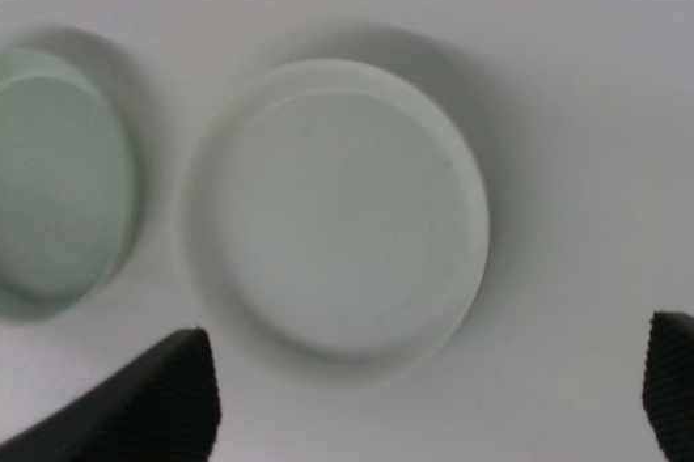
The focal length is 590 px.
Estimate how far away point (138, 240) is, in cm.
38.3
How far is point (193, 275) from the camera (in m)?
0.354
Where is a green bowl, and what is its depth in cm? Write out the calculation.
Pixel: (51, 174)
Edges: (68, 62), (68, 308)
Span in pixels = 308 - 62 = 246 px
Physical span: about 16.2 cm
Distance from the camera = focal length * physical span / span in pixels = 590 * 16.2 / 246 = 38.9 cm
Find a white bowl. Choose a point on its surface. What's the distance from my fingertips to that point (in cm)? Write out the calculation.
Where the fingertips would meet: at (439, 389), depth: about 11.9 cm
White bowl: at (341, 215), depth: about 33.8 cm
Forward = object depth - fingertip depth = 33.8 - 11.9 = 21.9 cm
Right of the fingertips: about -4.2 cm
Down from the fingertips: about -4.0 cm
Straight-line distance = sqrt(forward^2 + right^2 + down^2) = sqrt(21.9^2 + (-4.2)^2 + (-4.0)^2) = 22.7 cm
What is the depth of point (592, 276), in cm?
30.1
